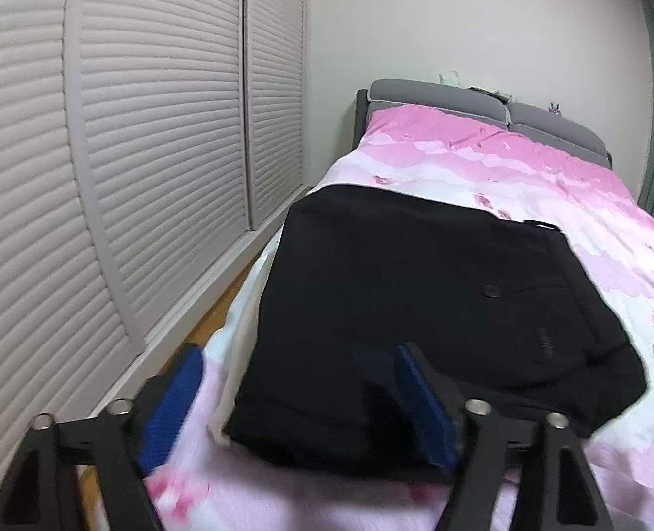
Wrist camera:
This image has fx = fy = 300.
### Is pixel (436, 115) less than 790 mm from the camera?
No

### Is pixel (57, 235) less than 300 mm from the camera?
No

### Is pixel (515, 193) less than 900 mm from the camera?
Yes

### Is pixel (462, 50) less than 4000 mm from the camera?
Yes

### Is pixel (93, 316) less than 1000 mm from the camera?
Yes

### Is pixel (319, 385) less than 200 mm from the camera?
Yes

